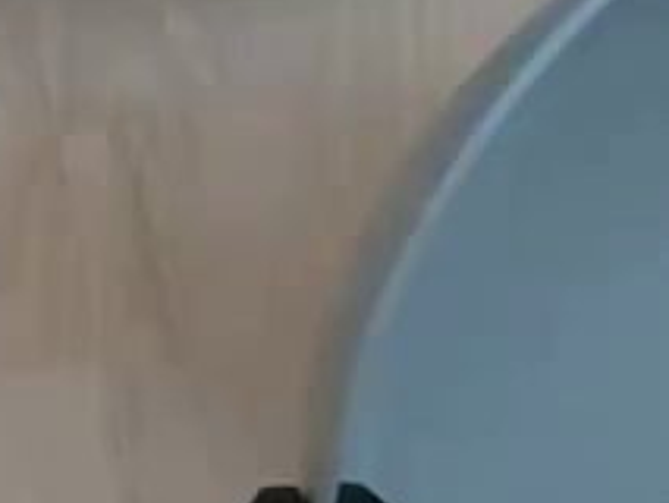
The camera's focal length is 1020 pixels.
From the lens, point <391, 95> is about 19 cm away.
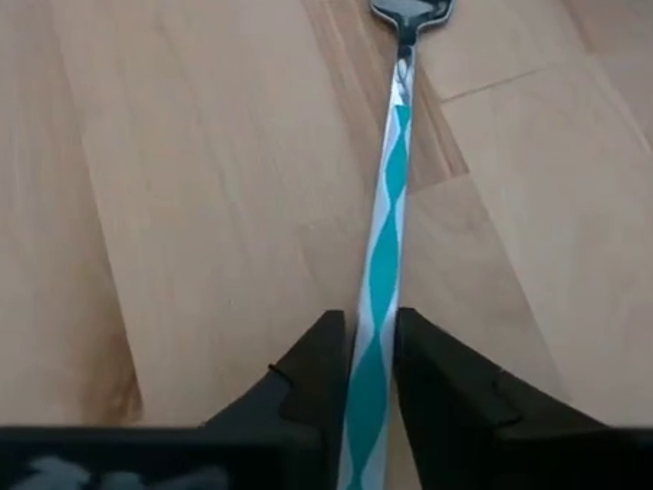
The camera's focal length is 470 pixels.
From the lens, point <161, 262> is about 10 cm away.
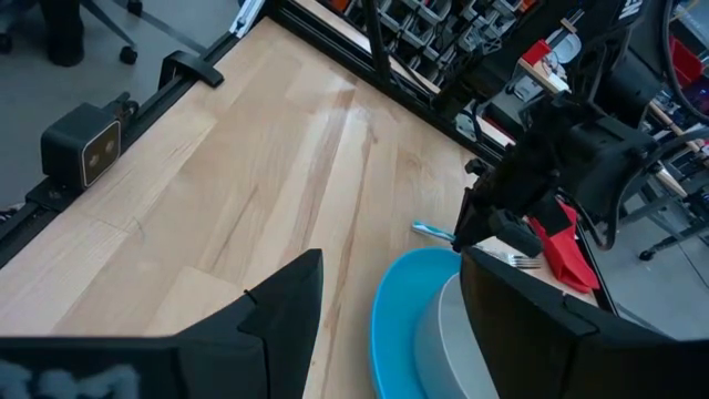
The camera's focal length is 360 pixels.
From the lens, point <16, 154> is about 104 cm away.
